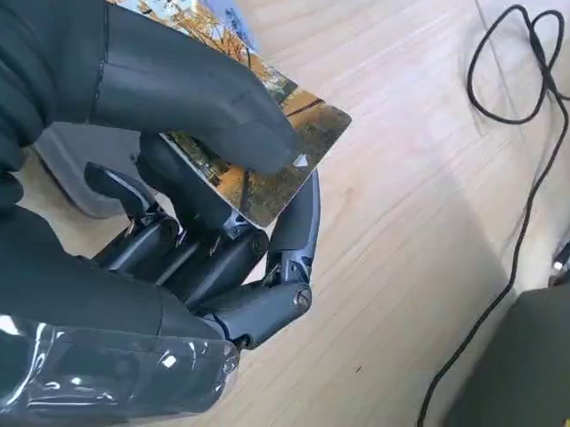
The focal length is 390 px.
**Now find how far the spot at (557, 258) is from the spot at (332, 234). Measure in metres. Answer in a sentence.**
The vector from the spot at (332, 234) to the spot at (557, 258) has a length of 0.356 metres.

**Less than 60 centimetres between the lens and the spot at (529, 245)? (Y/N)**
Y

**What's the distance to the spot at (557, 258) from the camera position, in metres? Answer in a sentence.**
In camera coordinates, the spot at (557, 258) has a depth of 0.460 metres.

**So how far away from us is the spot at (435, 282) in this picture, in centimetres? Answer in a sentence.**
From where the picture was taken, the spot at (435, 282) is about 32.9 centimetres away.

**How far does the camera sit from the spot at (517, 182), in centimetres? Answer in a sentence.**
Looking through the camera, the spot at (517, 182) is about 41.4 centimetres away.

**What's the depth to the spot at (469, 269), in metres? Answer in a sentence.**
From the viewpoint of this photo, the spot at (469, 269) is 0.359 metres away.

